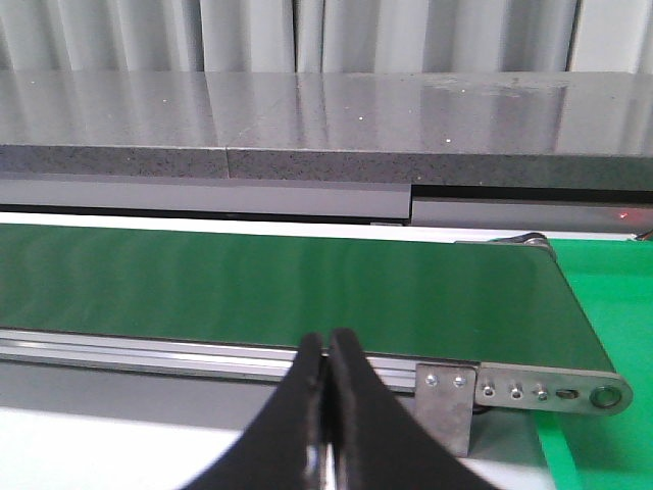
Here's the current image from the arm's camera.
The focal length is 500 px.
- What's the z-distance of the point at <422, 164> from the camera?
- approx. 22 in
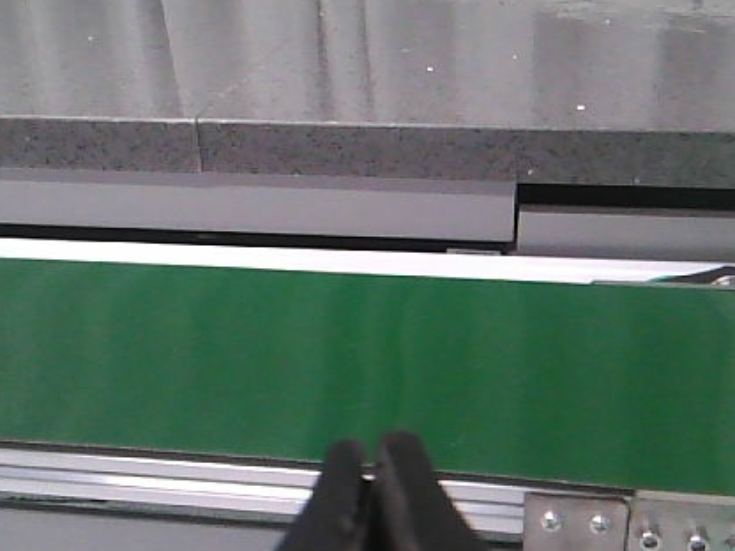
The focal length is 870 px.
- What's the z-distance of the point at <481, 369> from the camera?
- approx. 14 in
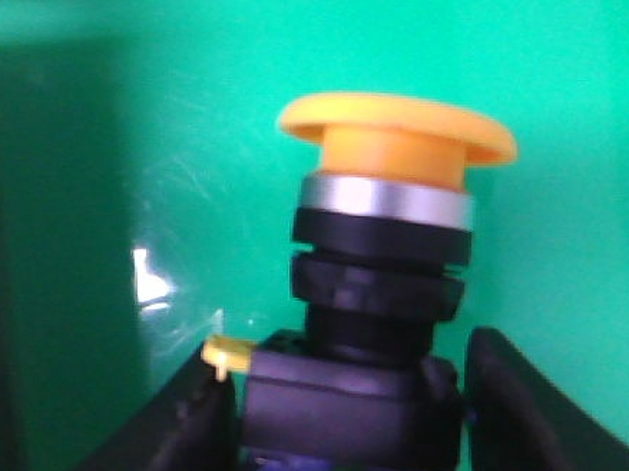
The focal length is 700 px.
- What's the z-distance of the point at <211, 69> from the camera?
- approx. 6 in
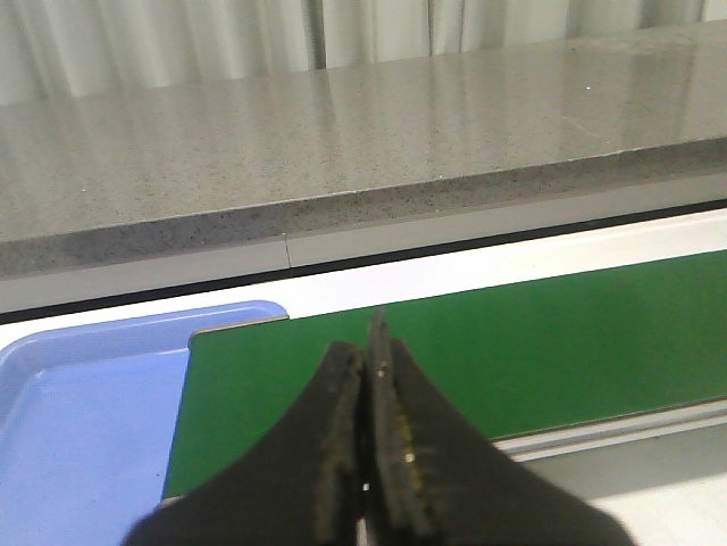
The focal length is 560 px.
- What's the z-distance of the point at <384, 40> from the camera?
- approx. 45 in
